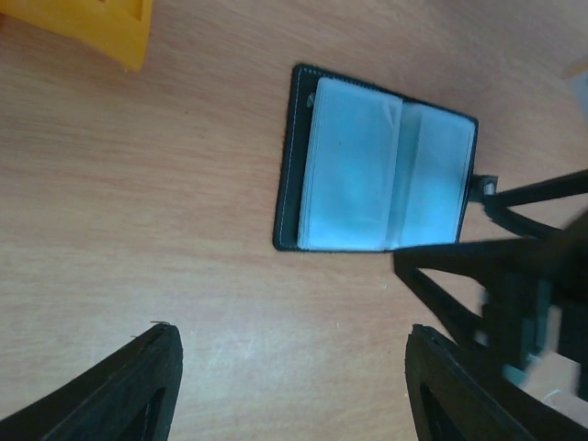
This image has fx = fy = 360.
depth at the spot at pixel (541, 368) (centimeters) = 37.5
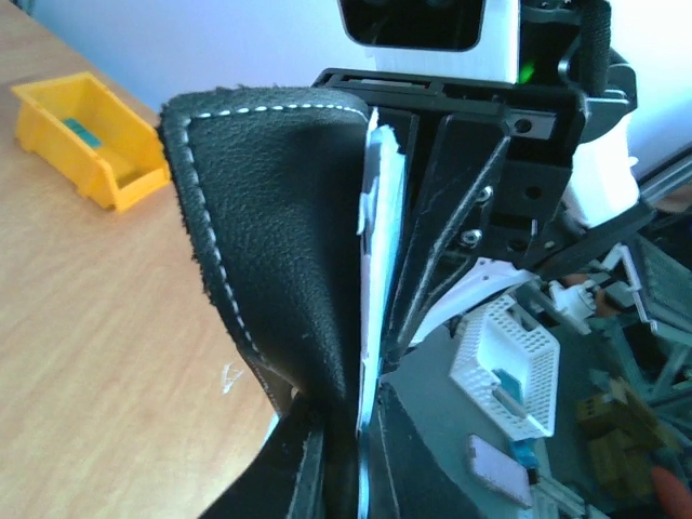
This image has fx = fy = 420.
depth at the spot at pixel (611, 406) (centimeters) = 273.2
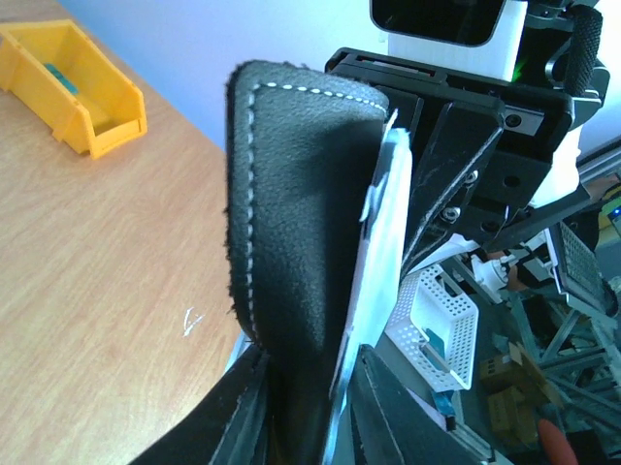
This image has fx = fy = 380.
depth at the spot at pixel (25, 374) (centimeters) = 37.2
